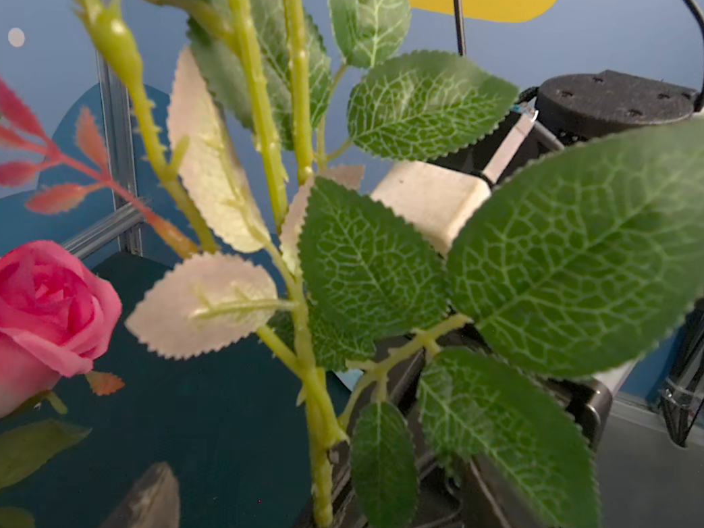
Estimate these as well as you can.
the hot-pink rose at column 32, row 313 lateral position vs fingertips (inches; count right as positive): -3.8
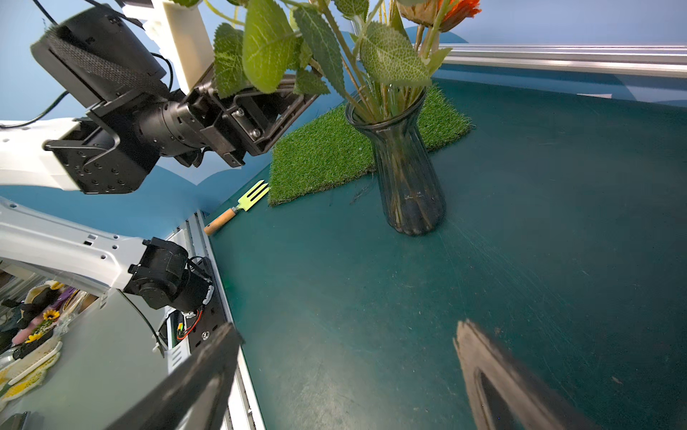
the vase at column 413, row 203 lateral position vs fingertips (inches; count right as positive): 4.1
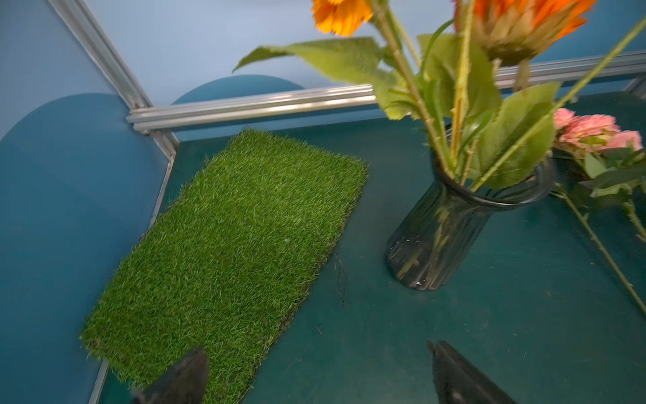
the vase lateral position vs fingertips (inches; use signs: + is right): 5.2
